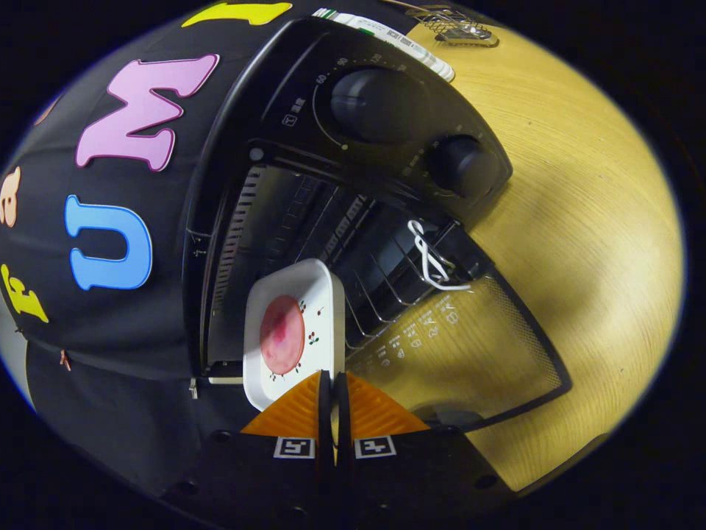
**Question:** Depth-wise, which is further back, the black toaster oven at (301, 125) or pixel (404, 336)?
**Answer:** pixel (404, 336)

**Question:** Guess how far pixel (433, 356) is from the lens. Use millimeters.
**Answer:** approx. 188 mm

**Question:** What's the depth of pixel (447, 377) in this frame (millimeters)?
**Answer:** approx. 173 mm

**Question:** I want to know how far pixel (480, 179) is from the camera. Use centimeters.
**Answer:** approx. 10.5 cm

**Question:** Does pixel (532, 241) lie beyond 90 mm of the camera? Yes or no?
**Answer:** yes

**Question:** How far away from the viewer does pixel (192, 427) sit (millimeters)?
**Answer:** approx. 617 mm

